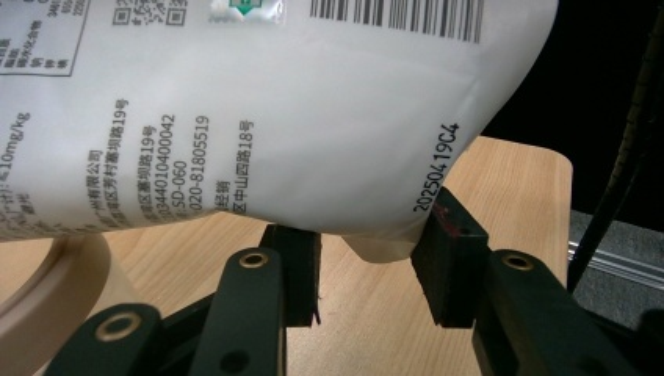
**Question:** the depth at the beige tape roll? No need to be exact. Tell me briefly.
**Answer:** It's about 9 cm away.

